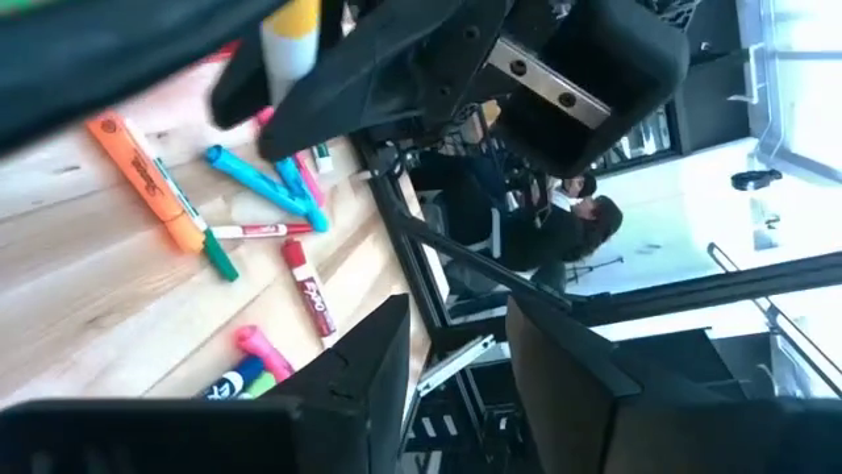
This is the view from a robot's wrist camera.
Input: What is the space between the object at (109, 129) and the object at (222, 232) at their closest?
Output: Roughly 3.2 cm
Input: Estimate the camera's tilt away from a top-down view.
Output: Roughly 71 deg
